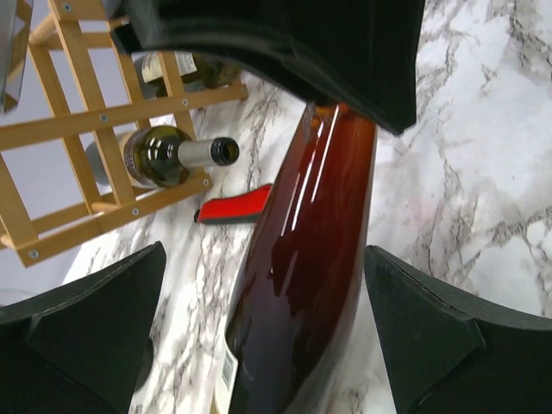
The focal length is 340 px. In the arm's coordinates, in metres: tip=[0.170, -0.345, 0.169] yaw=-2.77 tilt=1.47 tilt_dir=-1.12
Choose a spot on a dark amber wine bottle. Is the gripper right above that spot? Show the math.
Dark amber wine bottle: pixel (296, 292)
Going straight down, the gripper lands at: (283, 265)
Error right in the image: about 0.000 m
Error up in the image: about -0.010 m
Image right, in the arm's axes = (cos(yaw), sin(yaw)) = (cos(-2.77), sin(-2.77)) = (-0.932, -0.363)
Image up, in the arm's axes = (-sin(yaw), cos(yaw)) = (0.363, -0.932)
Move = error right * image right + error up * image up = 0.000 * (-0.932, -0.363) + (-0.010) * (0.363, -0.932) = (-0.004, 0.009) m
New position = tip + move = (0.170, -0.345) + (-0.004, 0.009) = (0.166, -0.336) m
Length of the move = sqrt((-0.004)^2 + 0.009^2) = 0.010 m
Lined up (within 0.02 m)? 0.010 < 0.02, so yes
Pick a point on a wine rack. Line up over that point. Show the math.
Wine rack: pixel (37, 239)
Going straight down, the gripper lands at: (283, 265)
Error right in the image: about -0.266 m
Error up in the image: about 0.084 m
Image right, in the arm's axes = (cos(yaw), sin(yaw)) = (cos(-2.77), sin(-2.77)) = (-0.932, -0.363)
Image up, in the arm's axes = (-sin(yaw), cos(yaw)) = (0.363, -0.932)
Move = error right * image right + error up * image up = -0.266 * (-0.932, -0.363) + 0.084 * (0.363, -0.932) = (0.278, 0.018) m
New position = tip + move = (0.170, -0.345) + (0.278, 0.018) = (0.448, -0.327) m
Length of the move = sqrt(0.278^2 + 0.018^2) = 0.279 m
Lined up before the move (within 0.02 m)? 0.279 >= 0.02, so no
